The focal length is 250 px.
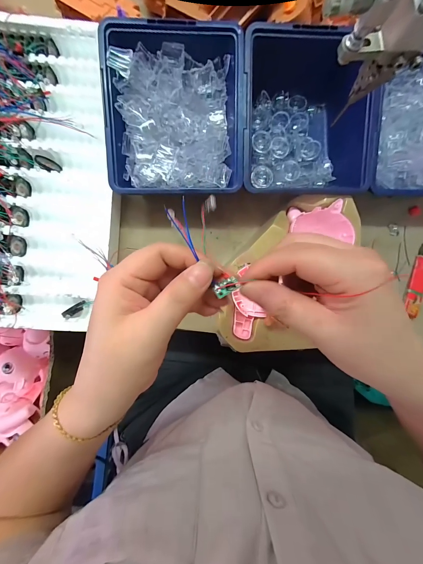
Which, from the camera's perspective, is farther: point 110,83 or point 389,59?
point 110,83

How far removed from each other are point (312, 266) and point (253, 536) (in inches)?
6.55

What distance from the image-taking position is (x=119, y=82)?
262 millimetres

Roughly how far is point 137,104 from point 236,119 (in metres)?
0.11

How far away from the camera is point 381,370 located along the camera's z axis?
0.474 feet

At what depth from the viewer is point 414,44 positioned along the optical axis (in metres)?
0.15

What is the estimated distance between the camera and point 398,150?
29.2 cm

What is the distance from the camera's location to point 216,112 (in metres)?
0.29

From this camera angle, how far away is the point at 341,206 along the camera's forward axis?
28.7cm

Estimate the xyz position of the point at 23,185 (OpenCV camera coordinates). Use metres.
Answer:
(-0.220, -0.113, 0.292)

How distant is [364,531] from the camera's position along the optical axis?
16.6 centimetres

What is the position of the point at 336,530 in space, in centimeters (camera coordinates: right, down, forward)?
(8.3, 16.4, 16.5)

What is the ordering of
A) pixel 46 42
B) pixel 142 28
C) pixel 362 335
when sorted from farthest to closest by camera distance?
pixel 46 42
pixel 142 28
pixel 362 335

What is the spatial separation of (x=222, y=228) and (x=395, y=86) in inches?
9.76

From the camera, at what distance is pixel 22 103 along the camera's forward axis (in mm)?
279

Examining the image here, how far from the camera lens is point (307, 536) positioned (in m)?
0.15

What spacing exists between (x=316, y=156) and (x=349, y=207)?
0.08 meters

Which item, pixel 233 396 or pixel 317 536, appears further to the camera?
pixel 233 396

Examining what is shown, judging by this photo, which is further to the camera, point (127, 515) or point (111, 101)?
point (111, 101)

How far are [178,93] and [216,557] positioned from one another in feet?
1.28

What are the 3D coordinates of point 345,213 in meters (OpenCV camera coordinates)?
(0.155, -0.079, 0.289)

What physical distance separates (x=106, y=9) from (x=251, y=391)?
1.544ft

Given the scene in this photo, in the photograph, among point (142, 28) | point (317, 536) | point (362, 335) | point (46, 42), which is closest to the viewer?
point (362, 335)
